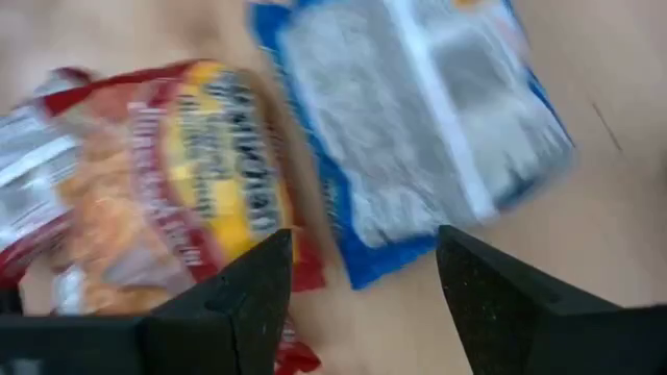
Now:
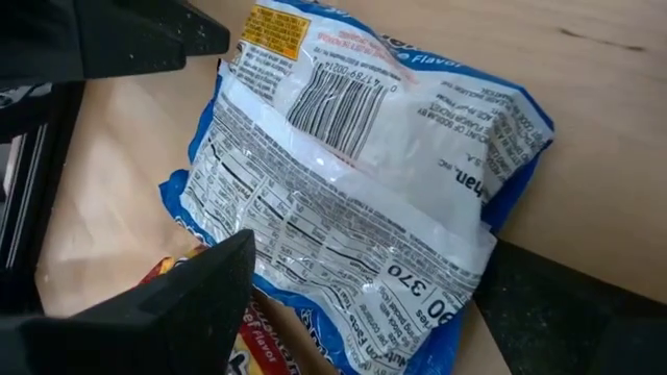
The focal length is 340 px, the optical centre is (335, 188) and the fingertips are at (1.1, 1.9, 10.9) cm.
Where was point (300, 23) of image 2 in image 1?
out of view
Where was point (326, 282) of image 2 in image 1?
[366, 169]
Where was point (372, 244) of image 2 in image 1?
[424, 168]
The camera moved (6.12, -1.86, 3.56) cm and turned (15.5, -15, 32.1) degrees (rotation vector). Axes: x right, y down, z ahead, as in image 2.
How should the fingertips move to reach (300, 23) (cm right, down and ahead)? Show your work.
Same point in image 1: out of view, so can't triangulate
Estimated depth: about 10.5 cm
Right of the camera = (x - centre x) * depth / focal length = (300 - 335) * 10.5 / 340 = -1.1 cm
Down from the camera = (y - centre y) * depth / focal length = (23 - 188) * 10.5 / 340 = -5.1 cm
Offset = (right, down, depth) - fingertips = (-1.1, -5.1, 10.5) - (1.1, 1.9, 10.9) = (-2.2, -7.0, -0.4) cm
Between the fingers? no
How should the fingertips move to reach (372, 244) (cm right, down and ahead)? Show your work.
Same point in image 1: (424, 168)
Lens distortion: small
With the camera's turn undone = (424, 168) rotated by (-15.5, 15, -32.1) degrees = (523, 183)
Disparity in x = 523 - 372 = 151 px
Pixels from centre = 523 - 335 = 188 px
Depth = (focal length * move right - pixels from centre * move ahead) / disparity = (340 * 6.12 - 188 * 3.56) / 151 = (2080.8 - 669.28) / 151 = 1411.52 / 151 = 9.3 cm
Right of the camera = (x - centre x) * depth / focal length = (372 - 335) * 9.3 / 340 = 1.0 cm
Down from the camera = (y - centre y) * depth / focal length = (244 - 188) * 9.3 / 340 = 1.5 cm
Offset = (right, down, depth) - fingertips = (1.0, 1.5, 9.3) - (1.1, 1.9, 10.9) = (-0.1, -0.4, -1.6) cm
Between the fingers? yes
